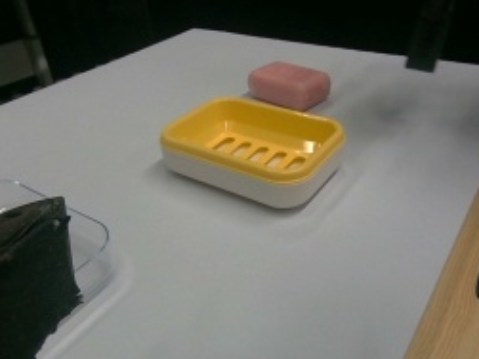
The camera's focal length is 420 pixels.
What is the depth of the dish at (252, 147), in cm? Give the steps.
True size ≈ 13.7 cm
Edge pixels: (164, 129), (334, 171)
Size in the image = √((334 − 164)² + (171 − 129)²) = 175 px
Depth = focal length × true size ÷ size in the image = 420 × 13.7 ÷ 175 = 32.9 cm
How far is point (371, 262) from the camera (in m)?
0.253
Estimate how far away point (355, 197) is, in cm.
30.6
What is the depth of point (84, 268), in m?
0.263
